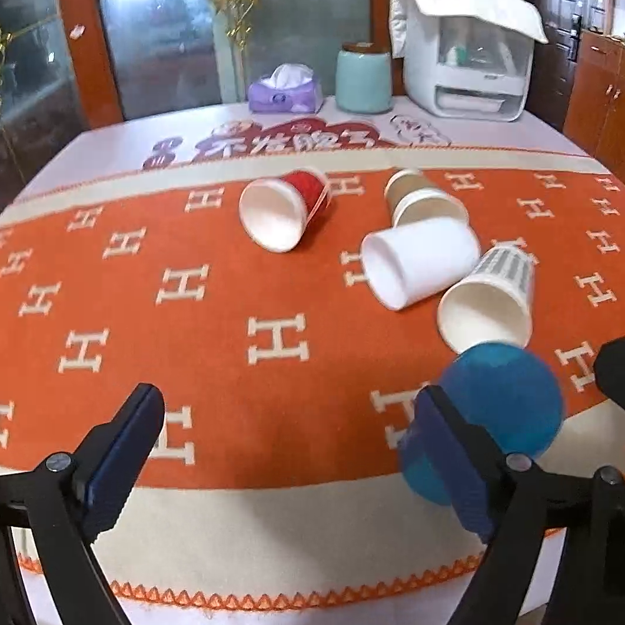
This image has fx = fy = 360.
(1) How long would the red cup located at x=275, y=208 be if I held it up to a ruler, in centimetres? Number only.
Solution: 9.2
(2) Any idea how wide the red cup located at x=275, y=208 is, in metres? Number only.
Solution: 0.066
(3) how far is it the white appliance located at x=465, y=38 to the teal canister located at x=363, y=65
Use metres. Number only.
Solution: 0.224
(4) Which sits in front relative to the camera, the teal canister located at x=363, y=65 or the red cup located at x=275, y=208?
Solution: red cup
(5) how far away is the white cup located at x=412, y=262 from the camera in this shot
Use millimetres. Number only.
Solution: 264
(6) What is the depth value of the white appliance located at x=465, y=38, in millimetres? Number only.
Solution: 523
